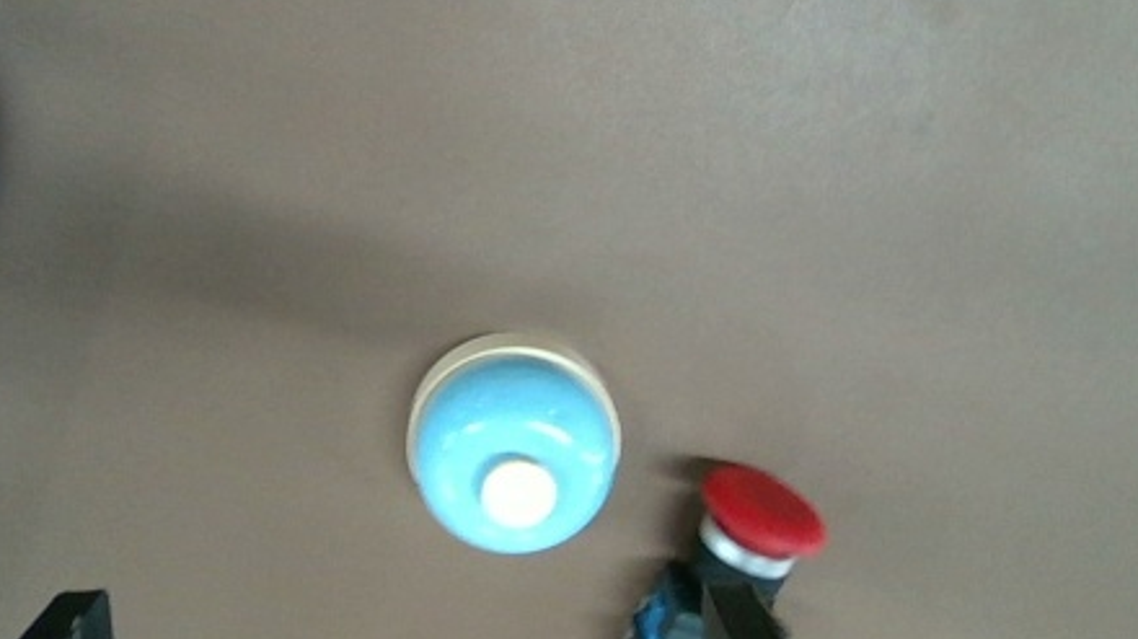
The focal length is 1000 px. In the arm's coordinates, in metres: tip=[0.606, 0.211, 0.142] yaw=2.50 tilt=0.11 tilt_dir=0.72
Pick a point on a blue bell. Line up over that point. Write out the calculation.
Blue bell: at (518, 446)
Spot straight below the gripper: (444, 332)
Offset right in the picture ≈ 0.021 m
Offset up in the picture ≈ -0.021 m
Picture right, in the arm's axes = (cos(yaw), sin(yaw)) = (cos(2.50), sin(2.50)) = (-0.801, 0.598)
Picture up, in the arm's axes = (-sin(yaw), cos(yaw)) = (-0.598, -0.801)
Move = offset right × picture right + offset up × picture up = 0.021 × (-0.801, 0.598) + (-0.021) × (-0.598, -0.801) = (-0.004, 0.029) m
Target = tip + move = (0.606, 0.211) + (-0.004, 0.029) = (0.602, 0.240) m
Distance to move = √((-0.004)² + 0.029²) = 0.029 m
Lined up before moving (within 0.02 m)? 0.029 ≥ 0.02, so no
